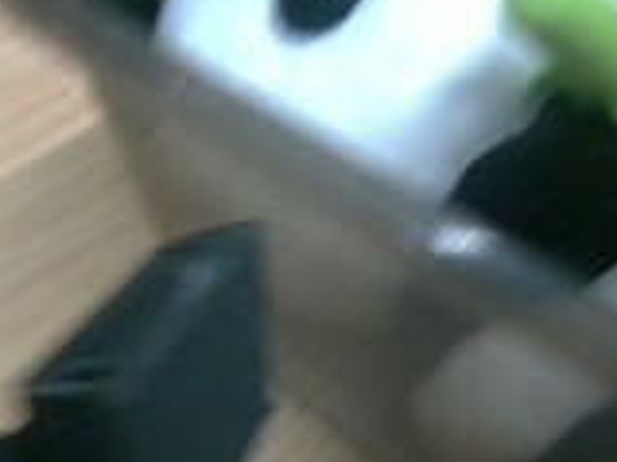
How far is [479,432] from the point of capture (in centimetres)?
18.6

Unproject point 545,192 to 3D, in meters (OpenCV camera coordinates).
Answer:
(0.047, -0.008, 0.163)

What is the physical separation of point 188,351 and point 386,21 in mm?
120

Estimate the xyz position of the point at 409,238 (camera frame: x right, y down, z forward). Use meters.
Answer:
(0.017, 0.001, 0.140)

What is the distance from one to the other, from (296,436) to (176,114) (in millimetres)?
118

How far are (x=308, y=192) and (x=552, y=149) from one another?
5.0cm

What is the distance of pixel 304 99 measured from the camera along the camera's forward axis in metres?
0.184

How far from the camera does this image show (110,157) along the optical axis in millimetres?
343

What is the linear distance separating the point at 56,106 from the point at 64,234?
73 millimetres

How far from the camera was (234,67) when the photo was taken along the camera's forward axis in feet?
0.629

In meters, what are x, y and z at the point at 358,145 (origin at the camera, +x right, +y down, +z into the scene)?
(0.011, -0.018, 0.179)

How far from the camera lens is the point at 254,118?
0.532ft

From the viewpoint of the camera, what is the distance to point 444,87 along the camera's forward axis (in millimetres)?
175

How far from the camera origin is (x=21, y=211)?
32.6 centimetres

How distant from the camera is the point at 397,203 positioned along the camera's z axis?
0.144 m

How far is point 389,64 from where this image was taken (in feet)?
0.586

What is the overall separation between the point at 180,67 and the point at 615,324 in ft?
0.320

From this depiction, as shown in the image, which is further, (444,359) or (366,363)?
(366,363)

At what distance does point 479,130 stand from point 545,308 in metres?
0.058
